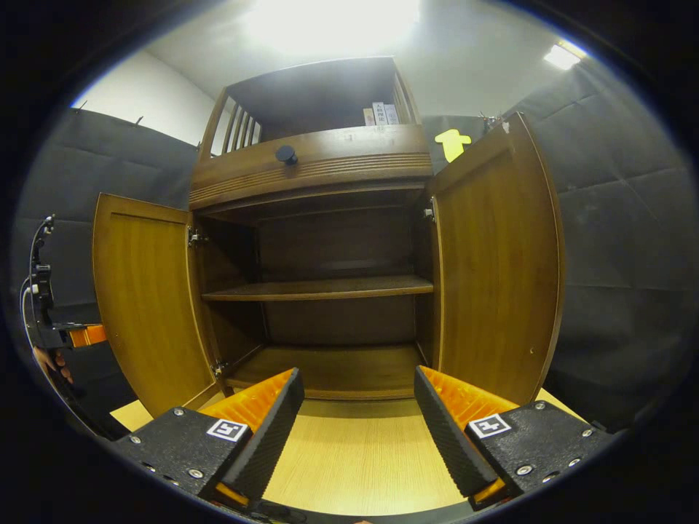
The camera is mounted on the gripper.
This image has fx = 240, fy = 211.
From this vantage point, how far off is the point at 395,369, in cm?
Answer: Approximately 57.9 centimetres
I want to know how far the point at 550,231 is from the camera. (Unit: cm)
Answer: Approximately 13.6 centimetres
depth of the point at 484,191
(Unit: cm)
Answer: Approximately 23.3 centimetres
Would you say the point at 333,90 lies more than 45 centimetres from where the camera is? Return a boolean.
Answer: True
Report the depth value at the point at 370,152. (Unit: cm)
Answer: Approximately 41.7 centimetres
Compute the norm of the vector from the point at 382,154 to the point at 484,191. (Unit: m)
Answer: Approximately 0.251 metres
